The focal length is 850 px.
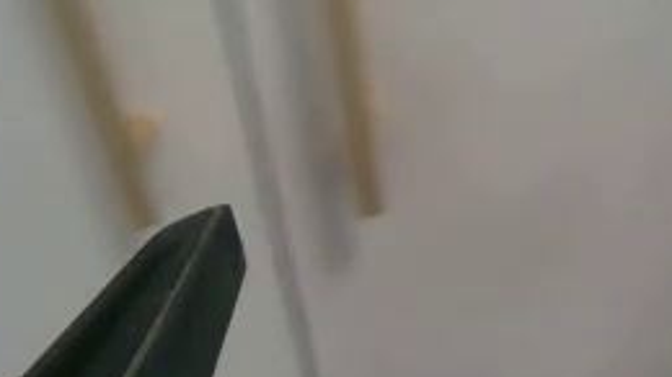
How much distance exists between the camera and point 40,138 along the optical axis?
316 millimetres

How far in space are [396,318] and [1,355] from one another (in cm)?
16.4

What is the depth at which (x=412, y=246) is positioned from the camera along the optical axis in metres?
0.339

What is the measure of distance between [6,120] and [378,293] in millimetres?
148

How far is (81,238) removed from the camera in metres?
0.341

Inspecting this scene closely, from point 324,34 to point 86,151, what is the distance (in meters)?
0.095

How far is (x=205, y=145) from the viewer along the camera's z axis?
0.317m

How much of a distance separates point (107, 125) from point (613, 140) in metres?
0.178

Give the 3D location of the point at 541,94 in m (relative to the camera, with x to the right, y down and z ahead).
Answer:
(0.074, -0.034, 0.298)

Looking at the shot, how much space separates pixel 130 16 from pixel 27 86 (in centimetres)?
4.4

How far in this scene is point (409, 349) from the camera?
0.370 m

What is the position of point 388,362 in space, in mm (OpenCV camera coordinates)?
(25, 78, 376)

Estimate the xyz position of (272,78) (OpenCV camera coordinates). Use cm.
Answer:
(-1.9, -3.7, 30.0)

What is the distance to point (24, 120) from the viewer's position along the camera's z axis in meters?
0.312

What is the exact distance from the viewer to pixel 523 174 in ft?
1.038

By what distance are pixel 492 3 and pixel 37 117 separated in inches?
6.23

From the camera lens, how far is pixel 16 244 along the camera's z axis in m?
0.343

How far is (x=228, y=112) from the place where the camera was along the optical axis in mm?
308
